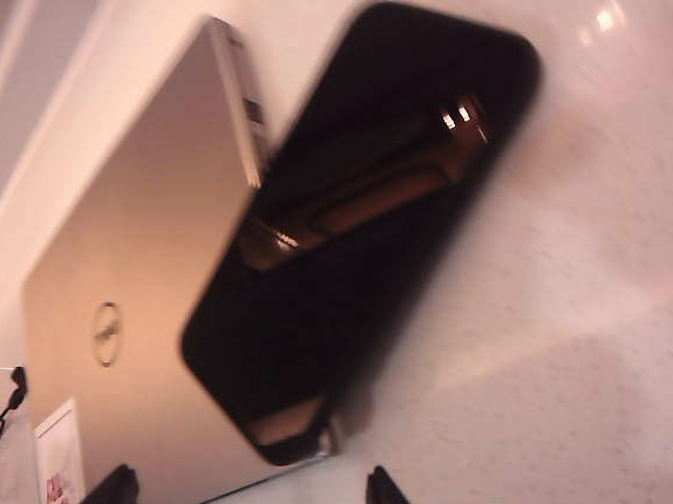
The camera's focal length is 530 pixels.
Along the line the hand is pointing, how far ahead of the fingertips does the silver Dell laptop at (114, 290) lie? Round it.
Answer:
about 21cm
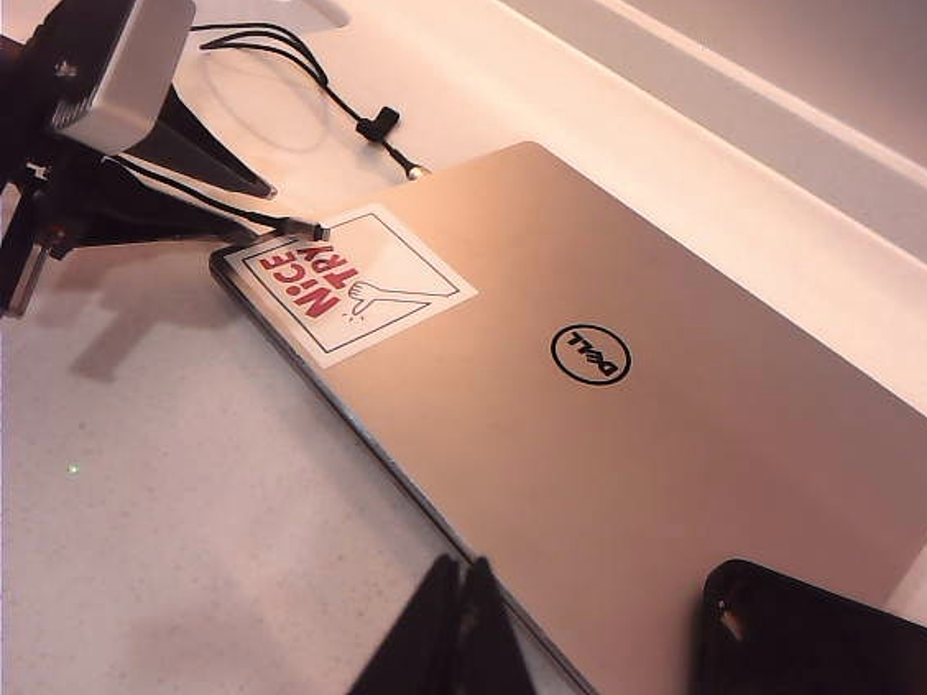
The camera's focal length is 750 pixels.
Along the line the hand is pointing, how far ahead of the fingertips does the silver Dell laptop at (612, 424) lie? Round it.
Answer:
about 20cm
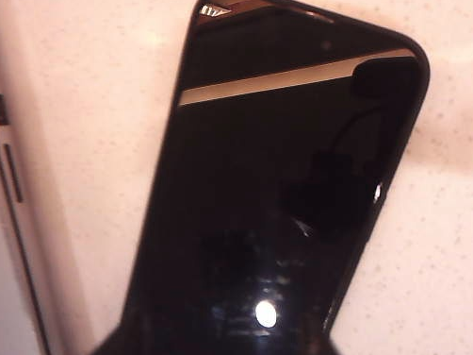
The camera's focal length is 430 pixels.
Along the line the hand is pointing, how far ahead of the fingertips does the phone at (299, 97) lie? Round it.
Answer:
about 7cm
